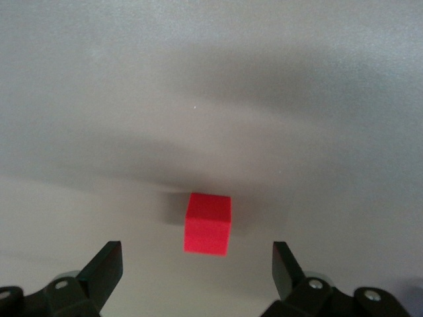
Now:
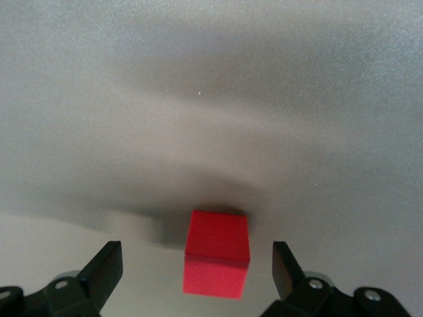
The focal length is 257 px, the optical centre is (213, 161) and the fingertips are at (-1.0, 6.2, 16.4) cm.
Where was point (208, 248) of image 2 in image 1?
[203, 215]
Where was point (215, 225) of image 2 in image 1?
[208, 202]
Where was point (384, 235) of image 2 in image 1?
[337, 215]
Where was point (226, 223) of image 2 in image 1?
[216, 200]
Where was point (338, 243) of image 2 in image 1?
[301, 220]
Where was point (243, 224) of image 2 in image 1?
[228, 202]
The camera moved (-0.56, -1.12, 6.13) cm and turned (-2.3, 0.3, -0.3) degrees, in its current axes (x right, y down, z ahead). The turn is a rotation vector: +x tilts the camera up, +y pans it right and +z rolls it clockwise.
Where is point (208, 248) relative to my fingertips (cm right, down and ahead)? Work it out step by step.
Match in image 1: (203, 215)
Lens distortion: small
Corrected for the turn = (203, 215) rotated by (2.3, -0.3, 0.3) degrees = (201, 204)
Disparity in y = 204 - 248 = -44 px
Pixels from centre = 204 - 161 = 43 px
Depth = (focal length * move down - pixels from centre * move ahead) / disparity = (257 * (-1.12) - 43 * 6.13) / (-44) = (-287.84 - 263.59) / (-44) = -551.43 / (-44) = 12.5 cm
Right of the camera = (x - centre x) * depth / focal length = (208 - 213) * 12.5 / 257 = -0.2 cm
Down from the camera = (y - centre y) * depth / focal length = (248 - 161) * 12.5 / 257 = 4.2 cm
From the fingertips = (right, down, depth) - fingertips = (-0.2, 4.2, 12.5) - (-1.0, 6.2, 16.4) = (0.8, -2.0, -3.9) cm
Between the fingers? no
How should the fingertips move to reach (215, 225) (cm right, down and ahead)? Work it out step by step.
Match in image 1: (208, 202)
Lens distortion: small
Corrected for the turn = (208, 202) rotated by (2.3, -0.3, 0.3) degrees = (206, 191)
Disparity in y = 191 - 225 = -34 px
Pixels from centre = 191 - 161 = 30 px
Depth = (focal length * move down - pixels from centre * move ahead) / disparity = (257 * (-1.12) - 30 * 6.13) / (-34) = (-287.84 - 183.9) / (-34) = -471.74 / (-34) = 13.9 cm
Right of the camera = (x - centre x) * depth / focal length = (215 - 213) * 13.9 / 257 = 0.1 cm
Down from the camera = (y - centre y) * depth / focal length = (225 - 161) * 13.9 / 257 = 3.5 cm
From the fingertips = (right, down, depth) - fingertips = (0.1, 3.5, 13.9) - (-1.0, 6.2, 16.4) = (1.1, -2.7, -2.5) cm
Between the fingers? no
